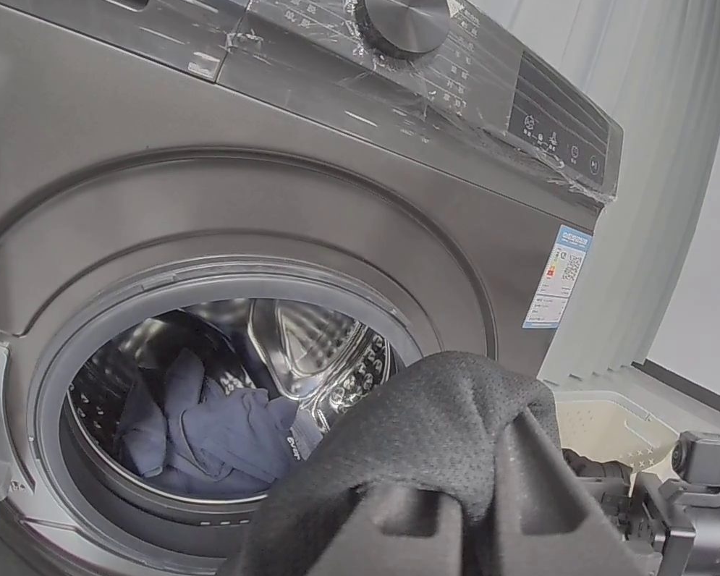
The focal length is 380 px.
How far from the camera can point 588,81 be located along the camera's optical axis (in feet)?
3.027

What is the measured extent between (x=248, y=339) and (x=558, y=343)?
129.2cm

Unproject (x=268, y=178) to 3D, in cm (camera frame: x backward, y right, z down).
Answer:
(-22.0, -5.6, -6.2)

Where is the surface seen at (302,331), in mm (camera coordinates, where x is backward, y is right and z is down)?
(-618, -91, 69)

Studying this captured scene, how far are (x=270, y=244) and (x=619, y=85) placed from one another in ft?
4.544

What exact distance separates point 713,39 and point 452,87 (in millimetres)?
2482

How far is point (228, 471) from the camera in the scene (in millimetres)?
460

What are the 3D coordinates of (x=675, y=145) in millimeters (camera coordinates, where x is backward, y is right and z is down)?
(-1295, 1507, -634)

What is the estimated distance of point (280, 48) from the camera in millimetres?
175

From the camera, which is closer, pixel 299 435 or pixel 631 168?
pixel 299 435

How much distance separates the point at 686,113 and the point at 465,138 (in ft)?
6.473

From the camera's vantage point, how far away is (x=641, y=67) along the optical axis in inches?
39.27

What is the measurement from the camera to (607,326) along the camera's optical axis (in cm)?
158.1

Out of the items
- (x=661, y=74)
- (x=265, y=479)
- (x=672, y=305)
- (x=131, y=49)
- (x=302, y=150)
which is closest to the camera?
(x=131, y=49)

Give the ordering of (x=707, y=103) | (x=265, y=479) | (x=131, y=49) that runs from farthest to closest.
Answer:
(x=707, y=103) > (x=265, y=479) > (x=131, y=49)

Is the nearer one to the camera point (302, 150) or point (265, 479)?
point (302, 150)

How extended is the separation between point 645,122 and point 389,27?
156.6cm

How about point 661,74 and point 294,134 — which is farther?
point 661,74

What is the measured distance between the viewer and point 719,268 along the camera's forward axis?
1603mm

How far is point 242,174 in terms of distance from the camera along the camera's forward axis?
214 millimetres

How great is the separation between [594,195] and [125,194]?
0.375 m

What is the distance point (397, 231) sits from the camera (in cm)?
26.5

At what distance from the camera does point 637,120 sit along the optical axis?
1098 millimetres
